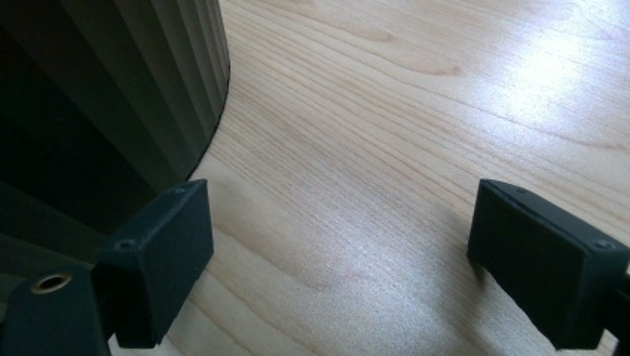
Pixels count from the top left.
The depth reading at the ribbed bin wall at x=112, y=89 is 7.0 cm.
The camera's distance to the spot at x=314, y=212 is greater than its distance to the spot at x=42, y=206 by 4.0 cm.
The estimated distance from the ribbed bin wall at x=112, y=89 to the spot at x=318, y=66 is 8.8 cm.
